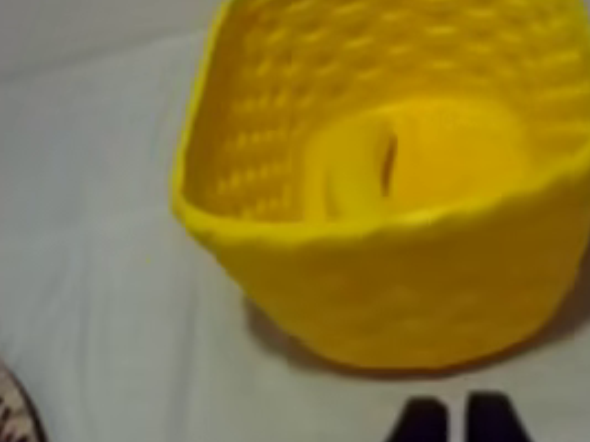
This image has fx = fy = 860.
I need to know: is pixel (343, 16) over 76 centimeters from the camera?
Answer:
No
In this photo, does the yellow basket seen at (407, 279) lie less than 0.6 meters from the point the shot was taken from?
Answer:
Yes
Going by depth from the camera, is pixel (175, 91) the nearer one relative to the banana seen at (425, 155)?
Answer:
No
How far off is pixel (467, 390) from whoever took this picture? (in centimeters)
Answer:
36.0 centimeters or so.
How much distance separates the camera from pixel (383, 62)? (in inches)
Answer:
Depth: 19.4 inches.
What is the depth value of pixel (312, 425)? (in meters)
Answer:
0.371 meters, roughly.
